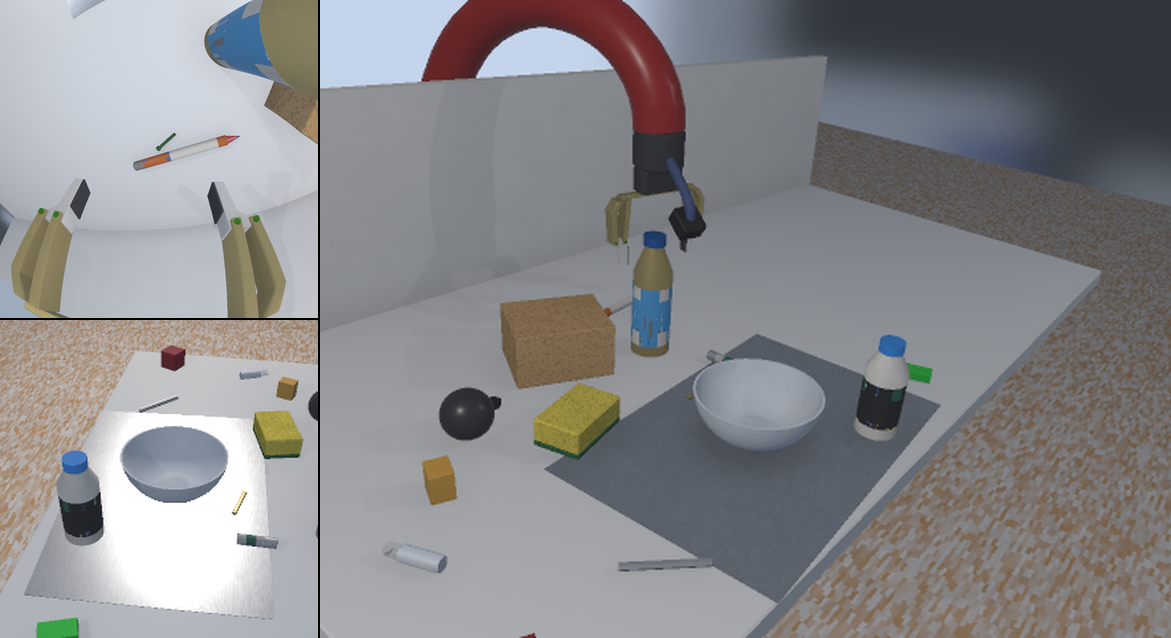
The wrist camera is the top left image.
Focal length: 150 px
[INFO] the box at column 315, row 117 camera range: 7.5 cm
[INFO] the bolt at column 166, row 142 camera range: 17.6 cm
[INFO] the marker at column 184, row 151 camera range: 17.6 cm
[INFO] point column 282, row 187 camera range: 22.9 cm
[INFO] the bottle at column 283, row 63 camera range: 3.3 cm
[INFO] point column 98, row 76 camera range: 13.5 cm
